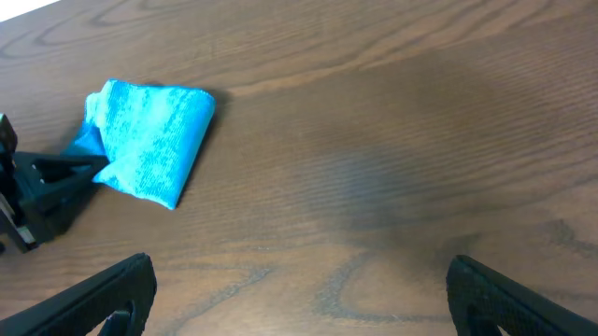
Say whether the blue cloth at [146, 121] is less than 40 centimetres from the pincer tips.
Yes.
